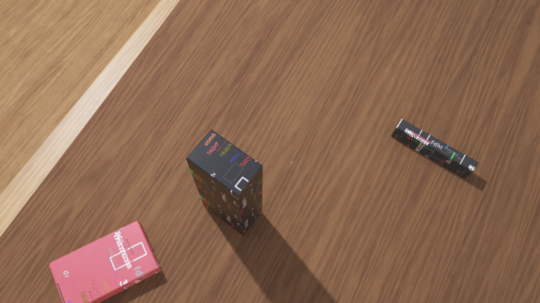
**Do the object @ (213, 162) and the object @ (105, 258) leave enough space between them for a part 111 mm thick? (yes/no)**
No.

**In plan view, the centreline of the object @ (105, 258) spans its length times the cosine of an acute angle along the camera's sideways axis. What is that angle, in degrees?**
28°.

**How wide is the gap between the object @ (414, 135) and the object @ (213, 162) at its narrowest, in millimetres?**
134 mm.

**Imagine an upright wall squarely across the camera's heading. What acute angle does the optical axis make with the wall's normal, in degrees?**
68°.

